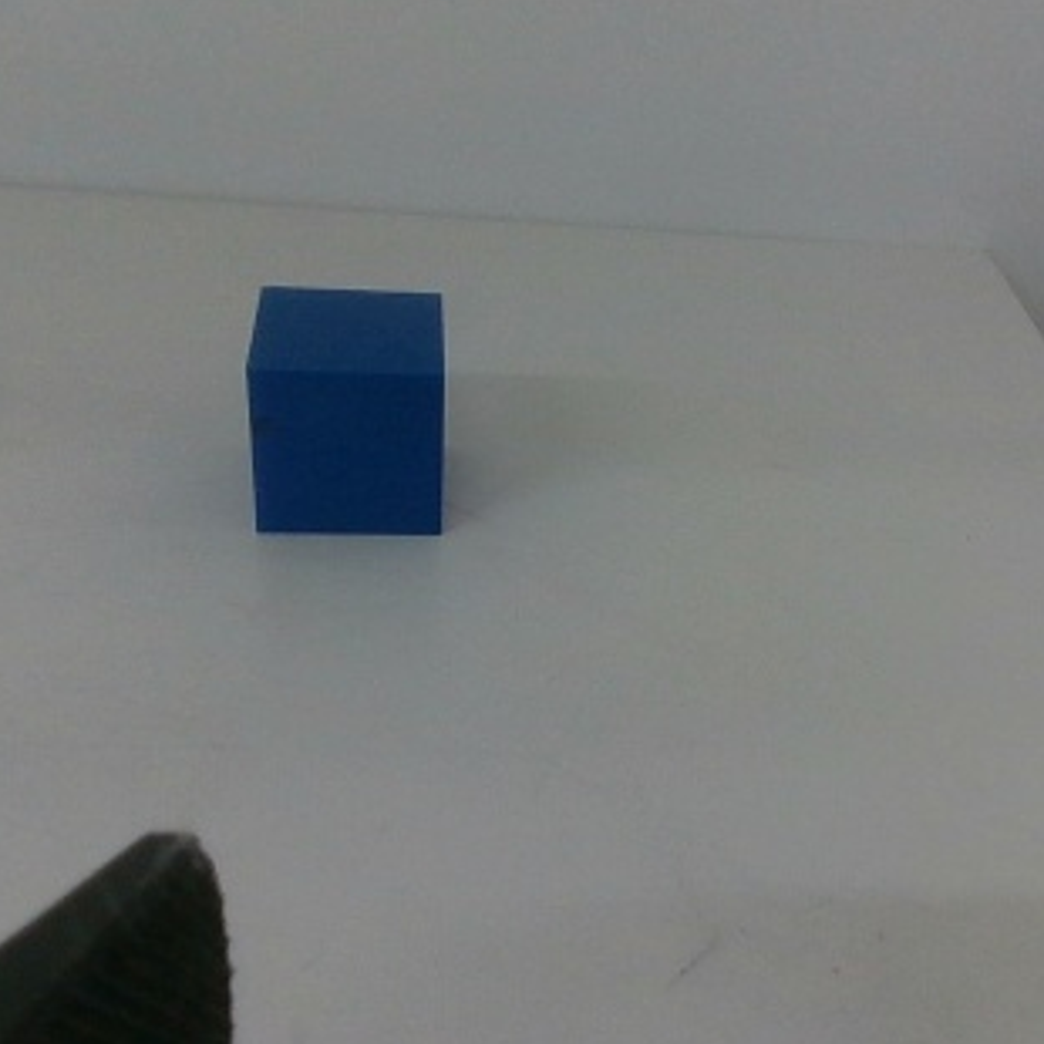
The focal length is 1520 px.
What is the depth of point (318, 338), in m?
0.42
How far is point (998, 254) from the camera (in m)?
0.67
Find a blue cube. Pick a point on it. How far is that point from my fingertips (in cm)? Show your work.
Where the fingertips would meet: pixel (687, 951), depth ≈ 11.9 cm
Blue cube: pixel (355, 409), depth ≈ 40.9 cm
Forward = object depth − fingertip depth = 40.9 − 11.9 = 29.0 cm
Right of the fingertips ≈ -7.1 cm
Down from the fingertips ≈ -6.7 cm
Distance = √(forward² + right² + down²) = √(29.0² + (-7.1)² + (-6.7)²) = 30.6 cm
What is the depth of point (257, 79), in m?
0.61
